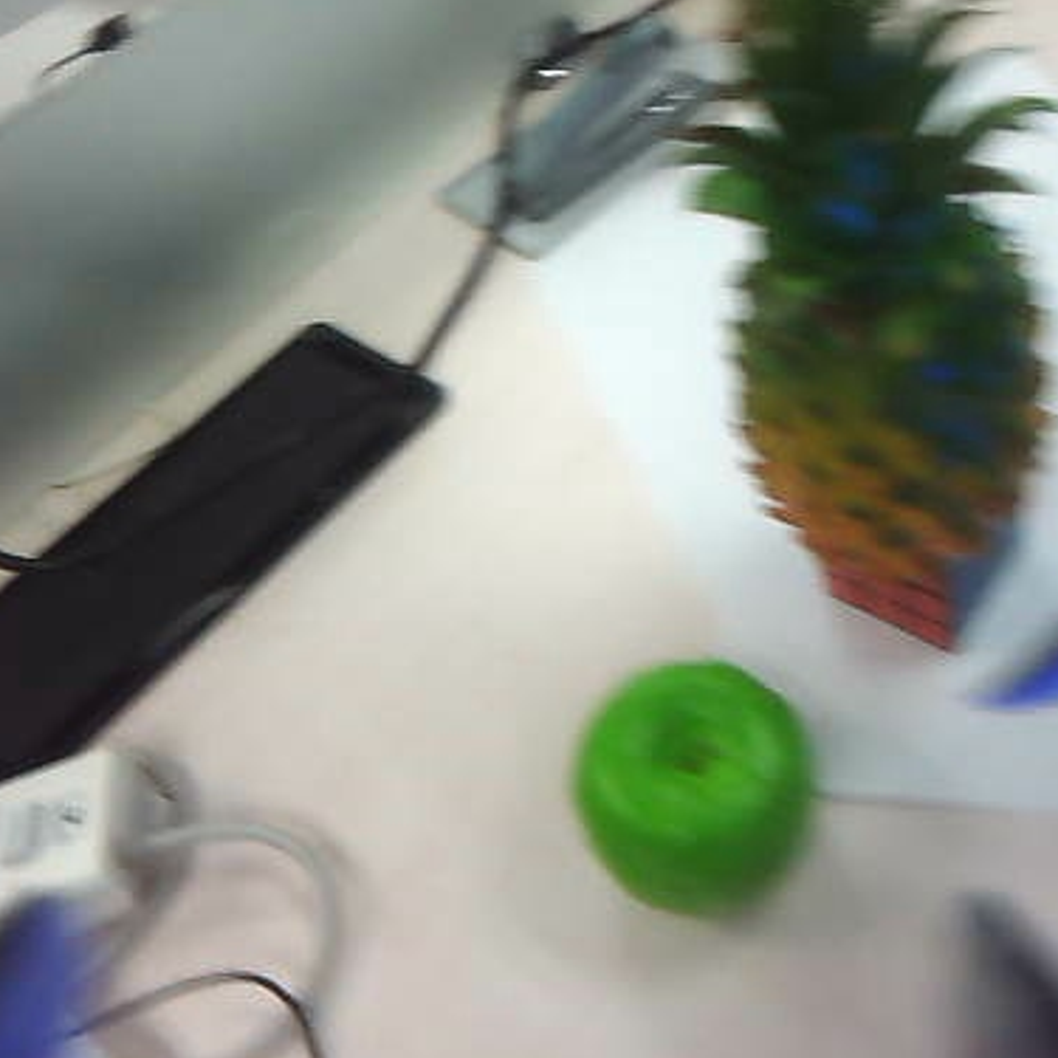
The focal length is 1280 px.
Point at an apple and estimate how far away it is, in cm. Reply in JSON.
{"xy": [692, 785], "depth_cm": 39.7}
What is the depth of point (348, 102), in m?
0.69
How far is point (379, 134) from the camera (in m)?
0.72
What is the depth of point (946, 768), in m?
0.45
